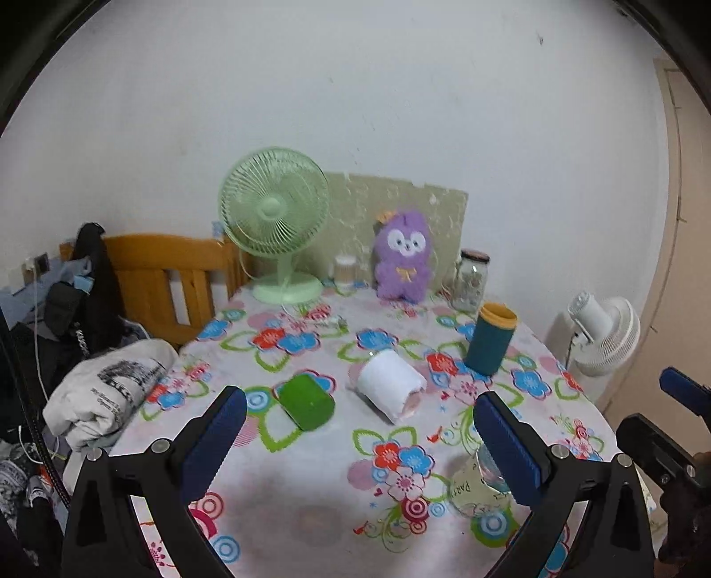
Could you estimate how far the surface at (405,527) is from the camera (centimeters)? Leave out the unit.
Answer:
19.2
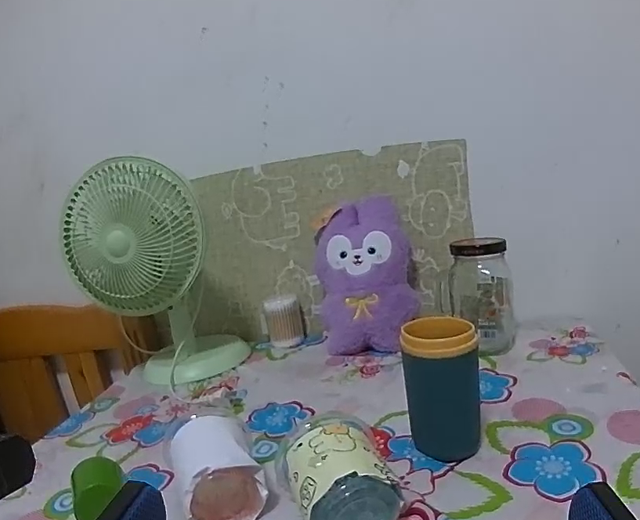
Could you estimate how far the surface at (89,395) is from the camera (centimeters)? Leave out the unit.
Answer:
87.8
